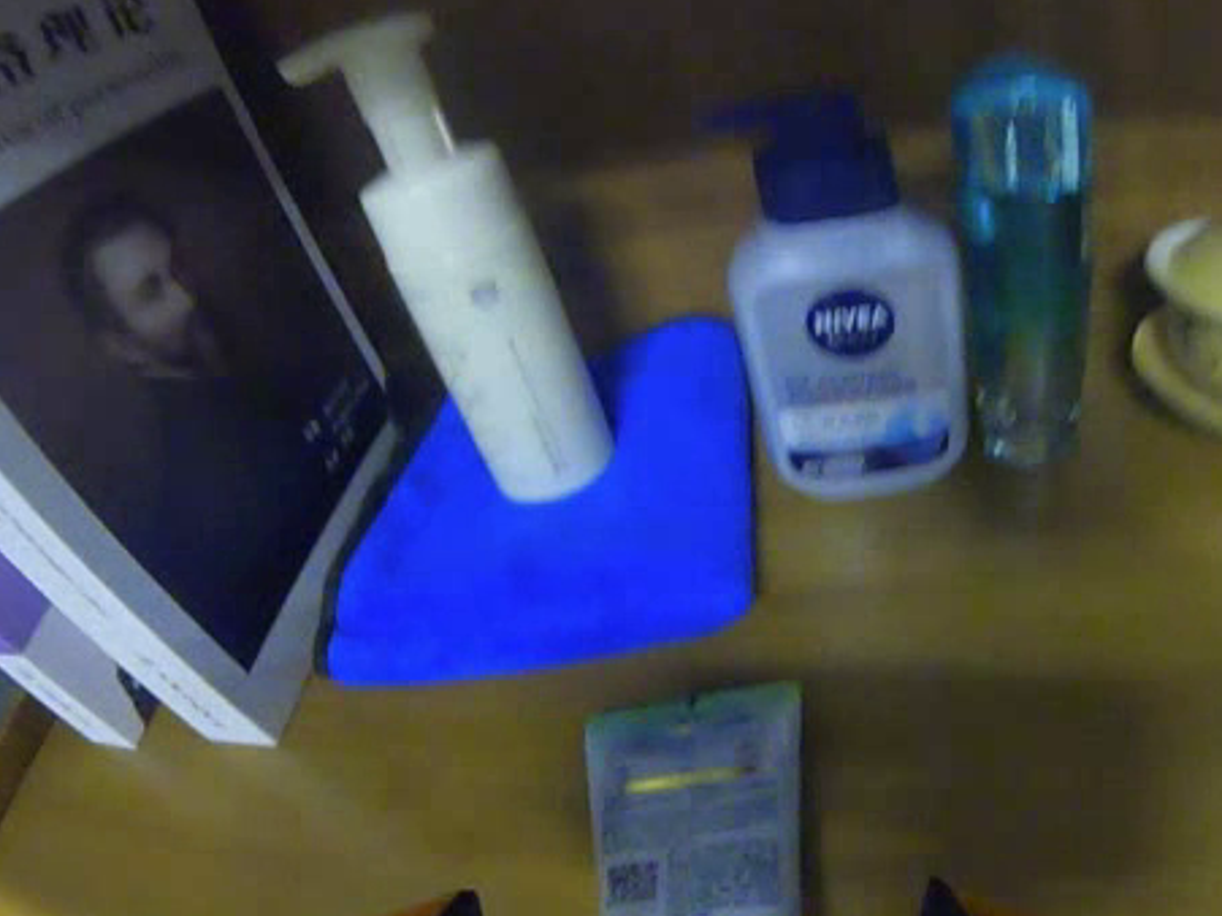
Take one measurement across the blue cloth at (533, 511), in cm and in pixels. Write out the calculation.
Actual span ≈ 12.9 cm
Edge pixels: (355, 550), (750, 465)
Span in pixels = √((750 - 355)² + (550 - 465)²) = 404 px
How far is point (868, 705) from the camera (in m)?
0.220
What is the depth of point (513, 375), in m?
0.252
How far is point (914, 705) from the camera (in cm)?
21.6
